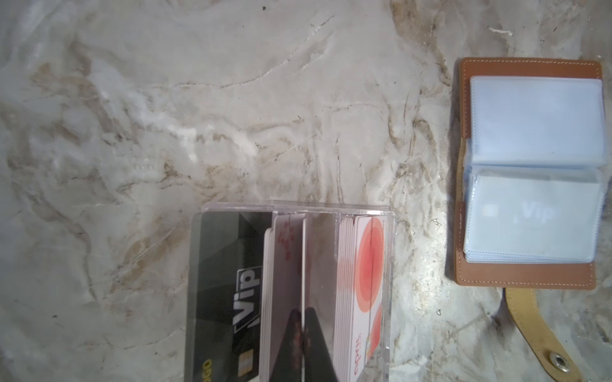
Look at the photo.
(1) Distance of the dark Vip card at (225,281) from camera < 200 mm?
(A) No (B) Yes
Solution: B
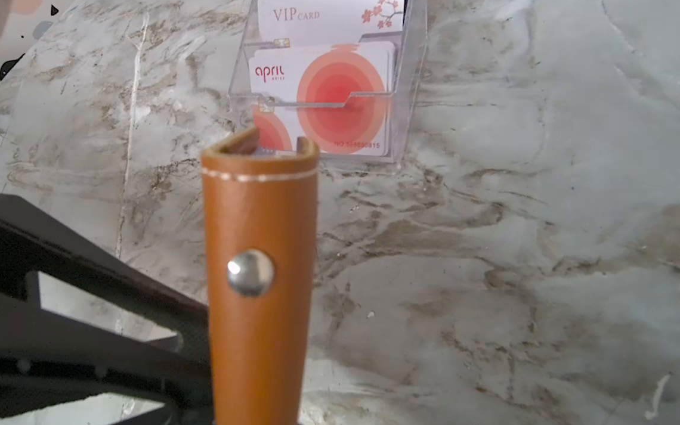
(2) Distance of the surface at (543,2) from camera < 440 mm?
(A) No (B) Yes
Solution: B
